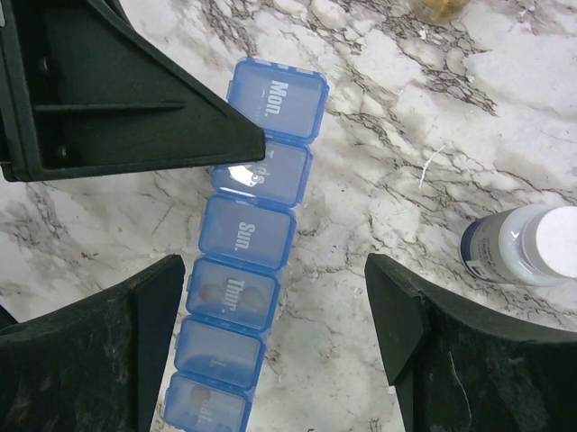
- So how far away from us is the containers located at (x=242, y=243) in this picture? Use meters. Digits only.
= 0.152
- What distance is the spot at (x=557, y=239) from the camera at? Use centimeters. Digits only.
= 18.6
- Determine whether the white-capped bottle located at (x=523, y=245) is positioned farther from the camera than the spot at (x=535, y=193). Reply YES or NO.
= NO.
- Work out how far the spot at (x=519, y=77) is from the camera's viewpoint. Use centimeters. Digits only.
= 29.0
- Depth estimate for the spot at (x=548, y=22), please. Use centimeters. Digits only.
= 29.6
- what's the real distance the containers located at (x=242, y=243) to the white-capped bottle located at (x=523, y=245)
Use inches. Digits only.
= 6.3
